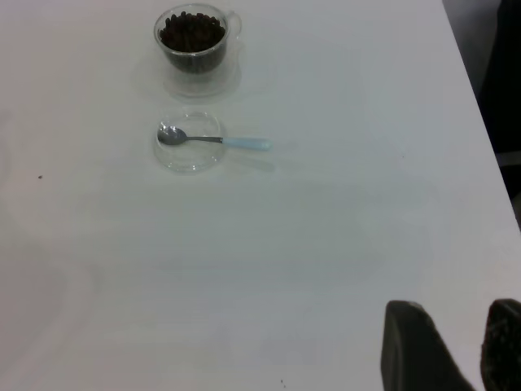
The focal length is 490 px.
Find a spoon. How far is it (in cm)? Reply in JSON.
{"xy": [168, 134], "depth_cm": 58.0}
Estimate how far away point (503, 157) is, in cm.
100.1
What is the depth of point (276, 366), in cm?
44.9
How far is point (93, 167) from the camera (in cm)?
56.9
